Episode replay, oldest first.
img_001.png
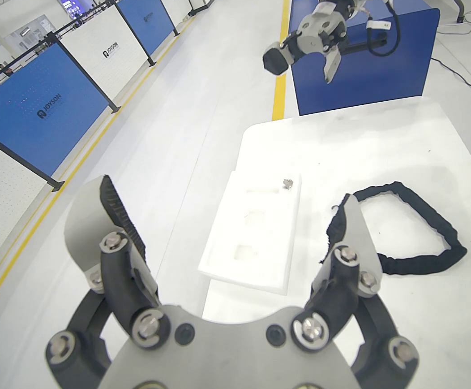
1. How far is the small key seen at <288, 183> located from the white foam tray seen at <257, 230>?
The small key seen at <288, 183> and the white foam tray seen at <257, 230> sit about 15 cm from each other.
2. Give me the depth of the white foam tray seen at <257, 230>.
The distance between the lens and the white foam tray seen at <257, 230> is 51 cm.
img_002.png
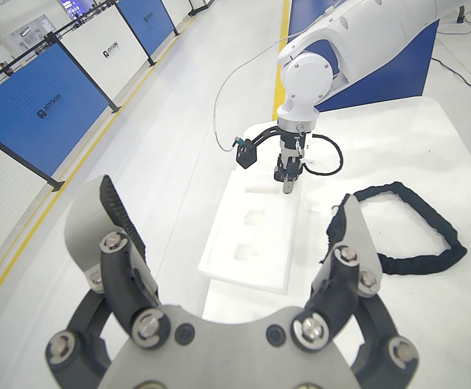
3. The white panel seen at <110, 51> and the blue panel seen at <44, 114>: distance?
A straight line from the white panel seen at <110, 51> to the blue panel seen at <44, 114> would be 156 cm long.
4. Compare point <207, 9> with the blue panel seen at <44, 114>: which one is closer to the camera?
When point <207, 9> and the blue panel seen at <44, 114> are compared by distance to the camera, the closer is the blue panel seen at <44, 114>.
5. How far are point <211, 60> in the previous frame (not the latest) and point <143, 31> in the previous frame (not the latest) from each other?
The vector from point <211, 60> in the previous frame (not the latest) to point <143, 31> in the previous frame (not the latest) has a length of 191 cm.
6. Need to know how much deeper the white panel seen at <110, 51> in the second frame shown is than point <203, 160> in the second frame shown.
From the viewpoint, the white panel seen at <110, 51> in the second frame shown is farther than point <203, 160> in the second frame shown by approximately 133 cm.
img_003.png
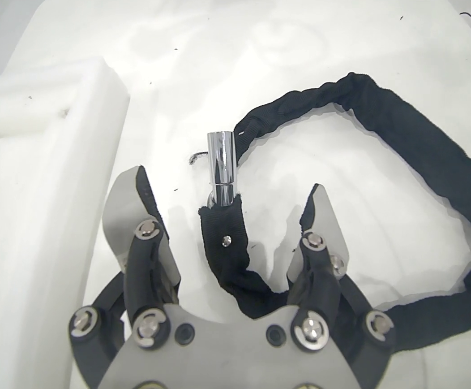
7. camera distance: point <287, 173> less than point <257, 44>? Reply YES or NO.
YES.
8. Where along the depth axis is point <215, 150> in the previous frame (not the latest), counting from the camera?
The picture puts point <215, 150> in the previous frame (not the latest) at a depth of 179 cm.
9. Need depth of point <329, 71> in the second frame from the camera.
In camera coordinates, point <329, 71> in the second frame has a depth of 32 cm.
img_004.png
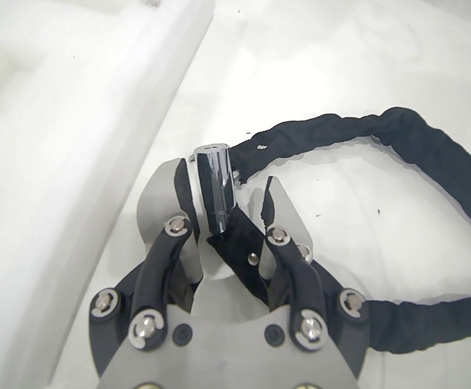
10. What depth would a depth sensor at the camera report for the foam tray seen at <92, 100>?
From the viewpoint of this photo, the foam tray seen at <92, 100> is 11 cm away.
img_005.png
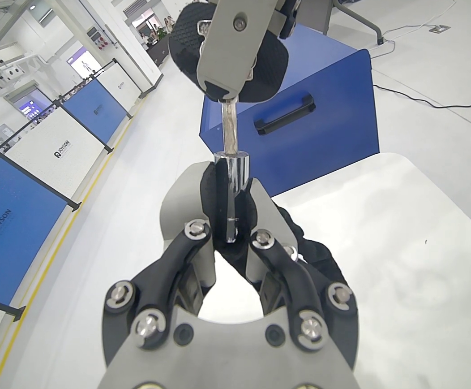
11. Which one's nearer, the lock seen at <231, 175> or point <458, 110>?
Of point <458, 110> and the lock seen at <231, 175>, the one nearer the lens is the lock seen at <231, 175>.
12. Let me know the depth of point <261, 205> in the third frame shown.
Looking through the camera, point <261, 205> in the third frame shown is about 17 cm away.
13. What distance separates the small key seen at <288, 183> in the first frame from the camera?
From the lens, the small key seen at <288, 183> in the first frame is about 55 cm away.
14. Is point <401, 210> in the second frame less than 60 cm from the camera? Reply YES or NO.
YES.
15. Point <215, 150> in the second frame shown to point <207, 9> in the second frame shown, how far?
The straight-line distance between point <215, 150> in the second frame shown and point <207, 9> in the second frame shown is 523 cm.
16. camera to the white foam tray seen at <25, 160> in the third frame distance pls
The picture puts the white foam tray seen at <25, 160> in the third frame at a depth of 16 cm.
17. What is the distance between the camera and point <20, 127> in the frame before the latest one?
Point <20, 127> in the frame before the latest one lies at roughly 10 cm from the camera.
